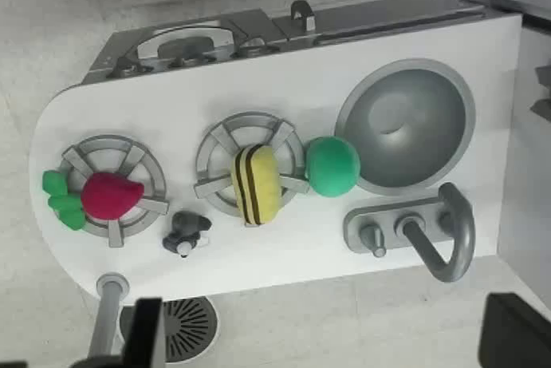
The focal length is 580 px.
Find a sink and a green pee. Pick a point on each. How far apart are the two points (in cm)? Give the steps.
Sink: pixel (412, 144), depth: about 70.0 cm
Green pee: pixel (332, 165), depth: about 65.7 cm
Gap across the image: about 10.8 cm
Depth gap = 70.0 - 65.7 = 4.3 cm
Straight-line distance = sqrt(gap across the image^2 + depth gap^2) = sqrt(10.8^2 + 4.3^2) = 11.6 cm
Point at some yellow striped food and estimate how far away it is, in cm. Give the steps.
Pixel: (257, 184)
Edge pixels: (249, 146), (264, 223)
Apparent size = sqrt((264 - 249)^2 + (223 - 146)^2) = 78 px
True size: about 8.7 cm
Distance = focal length * true size / apparent size = 580 * 8.7 / 78 = 64.7 cm
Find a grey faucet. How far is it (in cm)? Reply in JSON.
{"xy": [412, 228], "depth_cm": 71.5}
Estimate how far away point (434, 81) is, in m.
0.660
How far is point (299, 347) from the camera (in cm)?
155.4
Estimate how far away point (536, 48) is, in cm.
62.0
